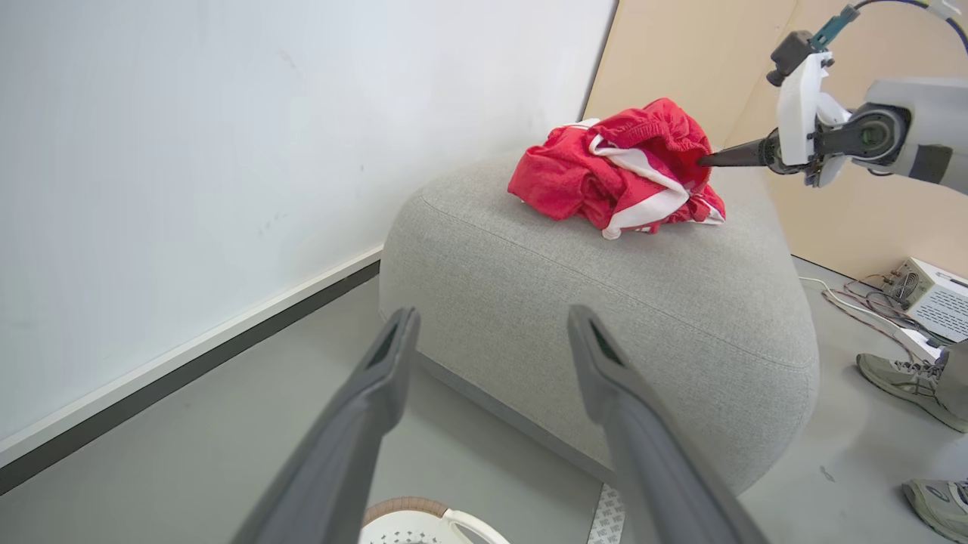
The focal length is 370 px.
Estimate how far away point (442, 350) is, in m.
0.53
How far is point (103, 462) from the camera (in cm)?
44.3
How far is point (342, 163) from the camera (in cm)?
63.8
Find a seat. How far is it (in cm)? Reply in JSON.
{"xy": [605, 301], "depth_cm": 40.4}
